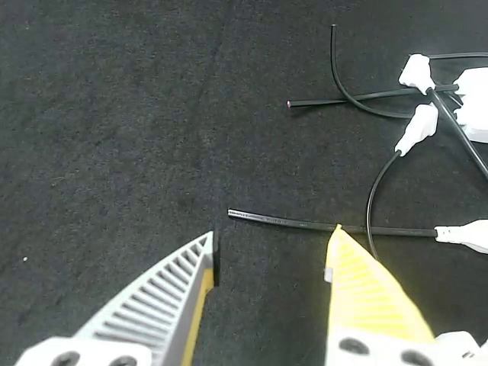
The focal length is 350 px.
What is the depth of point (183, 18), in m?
0.308
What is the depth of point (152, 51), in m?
0.290
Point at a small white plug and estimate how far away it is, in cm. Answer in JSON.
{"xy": [422, 126], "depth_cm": 24.1}
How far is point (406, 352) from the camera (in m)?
0.072
